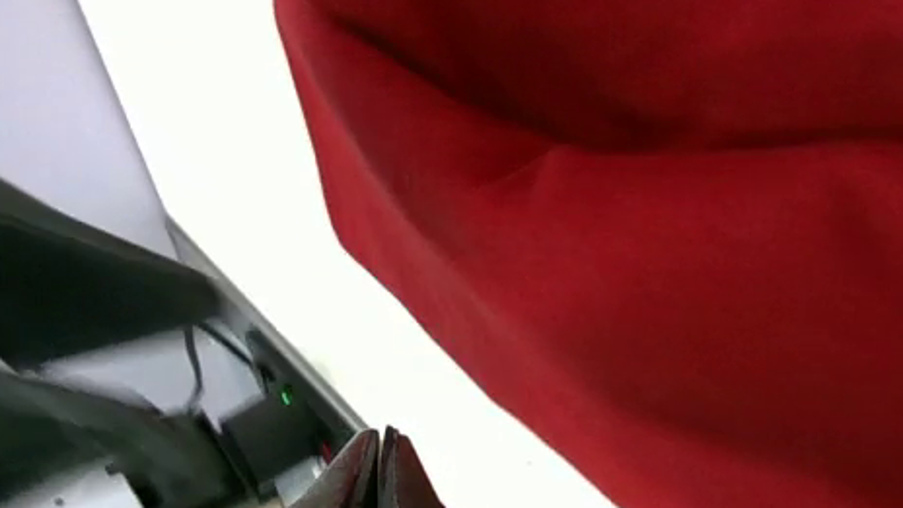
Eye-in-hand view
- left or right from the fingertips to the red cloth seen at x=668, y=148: right
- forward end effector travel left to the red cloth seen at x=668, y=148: 1.7in
